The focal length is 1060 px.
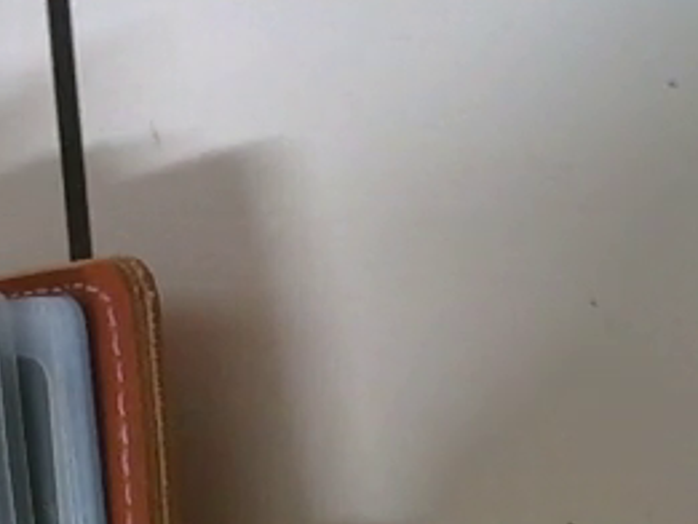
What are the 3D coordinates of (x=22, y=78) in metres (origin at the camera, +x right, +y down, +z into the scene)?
(-0.041, -0.023, 0.130)

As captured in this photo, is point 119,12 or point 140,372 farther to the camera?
point 119,12

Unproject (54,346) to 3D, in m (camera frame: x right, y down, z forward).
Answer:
(-0.028, 0.008, 0.097)

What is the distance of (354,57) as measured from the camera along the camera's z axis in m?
0.11

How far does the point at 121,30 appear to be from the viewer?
0.12 meters

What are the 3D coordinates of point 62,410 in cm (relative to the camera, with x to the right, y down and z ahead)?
(-2.7, 1.4, 9.7)

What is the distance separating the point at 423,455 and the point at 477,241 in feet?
0.07

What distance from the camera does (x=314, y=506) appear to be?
0.11 meters

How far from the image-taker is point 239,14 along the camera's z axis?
0.373 feet

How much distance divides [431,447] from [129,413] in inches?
1.17

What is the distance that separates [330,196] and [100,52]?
36mm

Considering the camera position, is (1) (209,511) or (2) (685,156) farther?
(1) (209,511)

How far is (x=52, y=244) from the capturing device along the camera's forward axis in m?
0.13

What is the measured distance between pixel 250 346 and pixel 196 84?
0.096 feet

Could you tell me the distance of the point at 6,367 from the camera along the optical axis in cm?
9.8

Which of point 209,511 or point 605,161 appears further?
point 209,511

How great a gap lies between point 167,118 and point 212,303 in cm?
2.1

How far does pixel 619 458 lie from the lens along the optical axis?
0.10m

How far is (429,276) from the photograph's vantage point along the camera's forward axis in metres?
0.10

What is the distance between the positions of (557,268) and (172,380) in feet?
0.15

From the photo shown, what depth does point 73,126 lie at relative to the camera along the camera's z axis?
12.6cm
